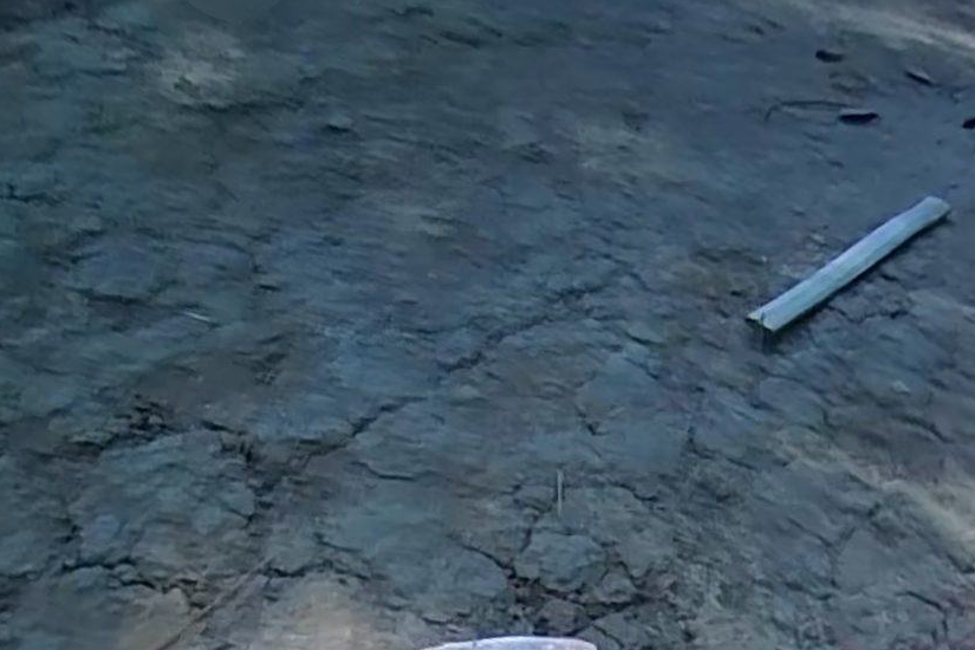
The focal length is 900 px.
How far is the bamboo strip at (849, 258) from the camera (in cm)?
89.0
